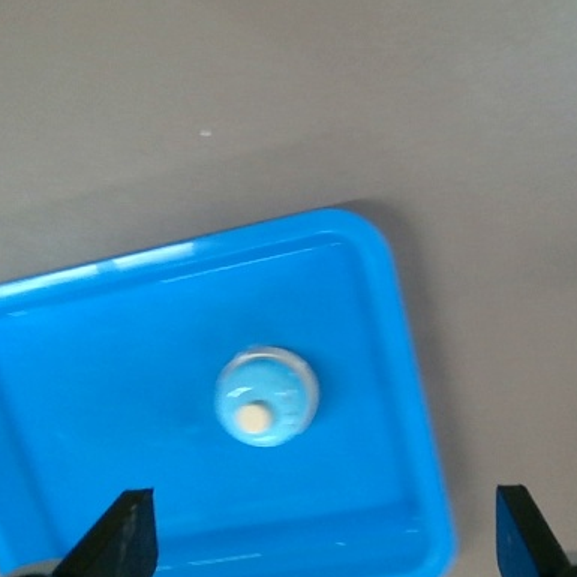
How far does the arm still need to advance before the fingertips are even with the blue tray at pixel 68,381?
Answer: Close to 0.248 metres.
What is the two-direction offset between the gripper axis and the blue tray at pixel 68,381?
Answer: Move 0.198 metres to the left and 0.036 metres down.
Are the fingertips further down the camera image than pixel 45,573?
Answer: No.
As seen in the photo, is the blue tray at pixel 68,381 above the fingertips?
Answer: Yes.
